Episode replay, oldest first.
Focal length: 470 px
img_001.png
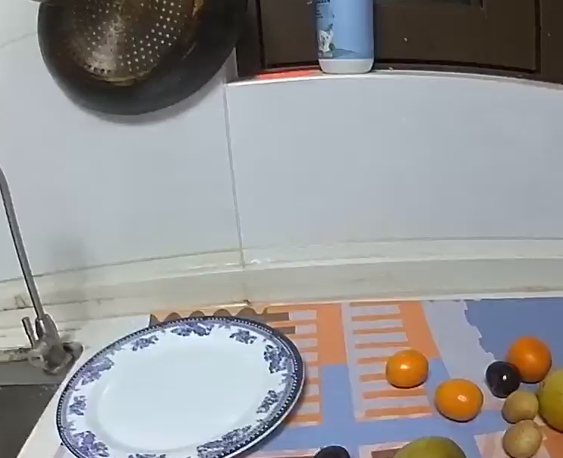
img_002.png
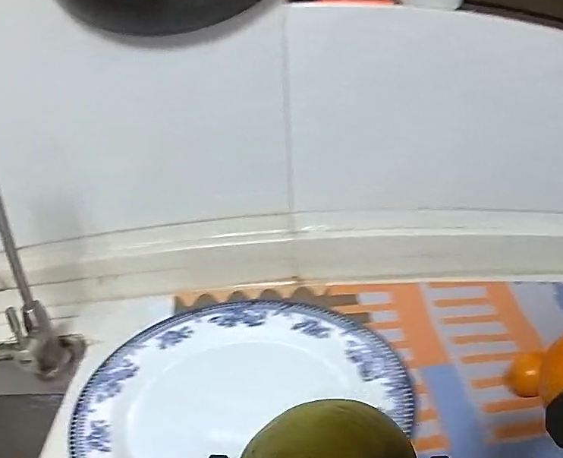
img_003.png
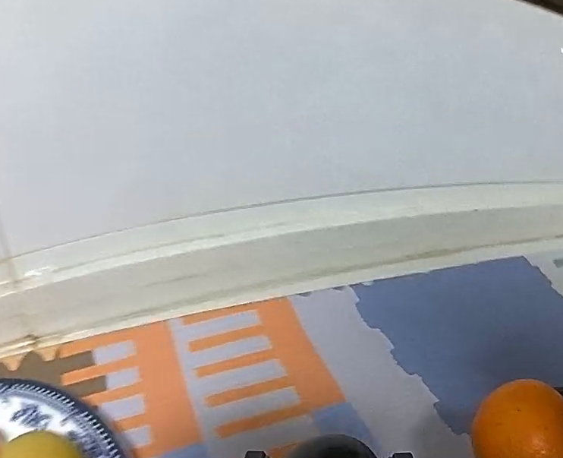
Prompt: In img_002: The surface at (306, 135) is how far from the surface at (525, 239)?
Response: 9.0 inches.

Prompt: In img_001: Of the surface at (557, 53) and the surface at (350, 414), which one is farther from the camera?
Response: The surface at (557, 53).

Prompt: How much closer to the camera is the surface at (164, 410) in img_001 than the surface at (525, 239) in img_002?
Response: 2.2 inches.

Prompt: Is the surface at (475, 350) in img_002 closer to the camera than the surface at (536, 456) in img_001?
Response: No.

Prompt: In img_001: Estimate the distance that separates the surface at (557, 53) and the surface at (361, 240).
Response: 14.0 inches.

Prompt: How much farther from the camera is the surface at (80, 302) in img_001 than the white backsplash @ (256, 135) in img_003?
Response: 8.5 inches.

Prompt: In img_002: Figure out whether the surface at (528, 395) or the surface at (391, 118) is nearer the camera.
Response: The surface at (528, 395).

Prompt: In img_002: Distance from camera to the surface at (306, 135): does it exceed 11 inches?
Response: Yes.

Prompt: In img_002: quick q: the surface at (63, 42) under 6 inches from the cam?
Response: No.

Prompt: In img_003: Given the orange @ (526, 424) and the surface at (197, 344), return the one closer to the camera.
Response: The orange @ (526, 424).

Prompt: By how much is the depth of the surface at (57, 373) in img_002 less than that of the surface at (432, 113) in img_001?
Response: 4.7 inches.

